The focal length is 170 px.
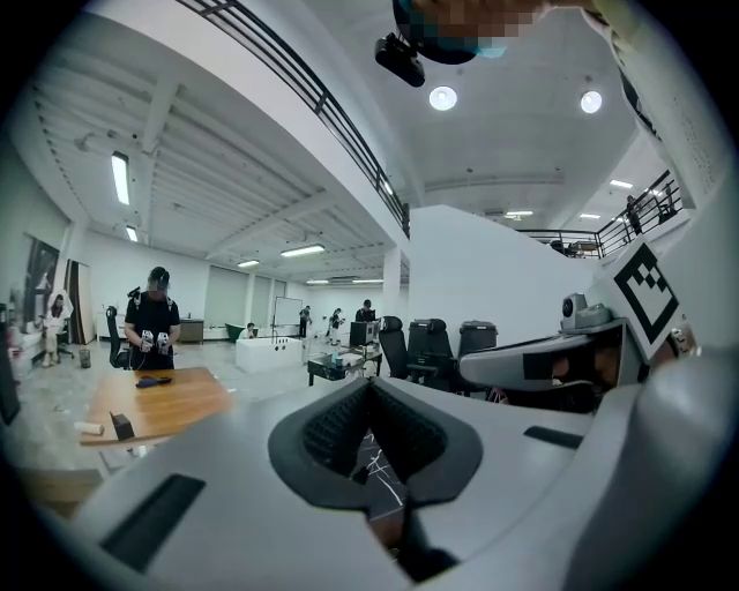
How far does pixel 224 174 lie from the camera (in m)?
1.45
